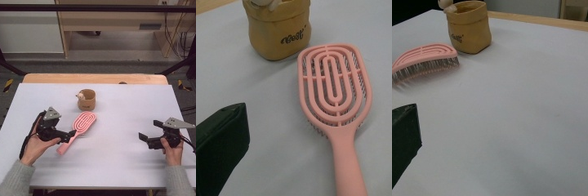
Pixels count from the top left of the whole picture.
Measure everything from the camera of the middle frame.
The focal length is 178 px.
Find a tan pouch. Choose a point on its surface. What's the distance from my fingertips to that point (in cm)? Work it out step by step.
Where the fingertips would meet: pixel (331, 109), depth ≈ 11.4 cm
Tan pouch: pixel (278, 30), depth ≈ 20.6 cm
Forward = object depth - fingertip depth = 20.6 - 11.4 = 9.2 cm
Right of the fingertips ≈ -5.4 cm
Down from the fingertips ≈ -8.6 cm
Straight-line distance = √(forward² + right² + down²) = √(9.2² + (-5.4)² + (-8.6)²) = 13.7 cm
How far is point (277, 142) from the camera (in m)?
0.18
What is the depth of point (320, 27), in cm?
29.0
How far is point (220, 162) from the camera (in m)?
0.07
